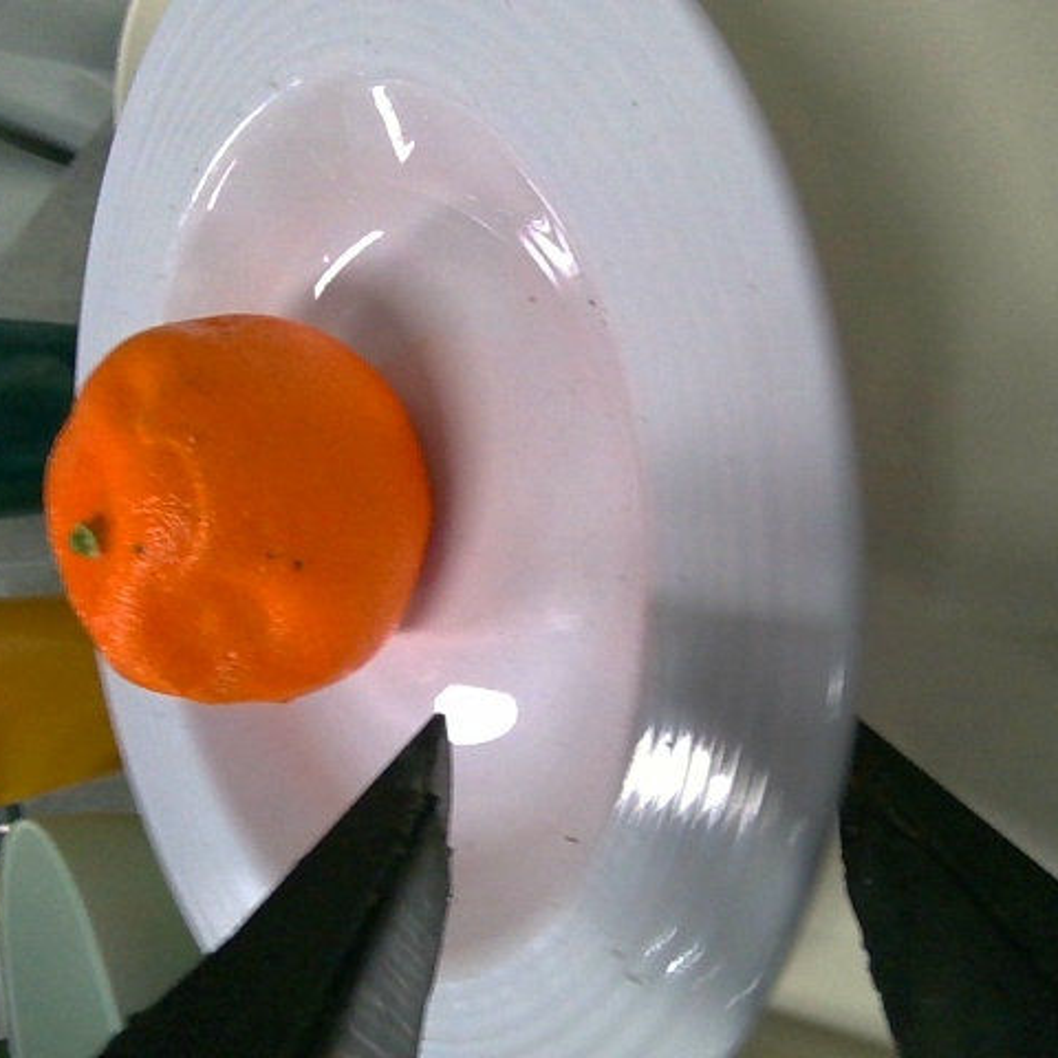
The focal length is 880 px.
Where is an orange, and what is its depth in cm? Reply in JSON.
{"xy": [239, 497], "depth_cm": 14.2}
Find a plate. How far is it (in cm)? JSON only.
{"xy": [611, 825], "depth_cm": 11.7}
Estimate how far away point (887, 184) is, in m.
0.110
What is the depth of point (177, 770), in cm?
22.0
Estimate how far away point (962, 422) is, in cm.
10.6
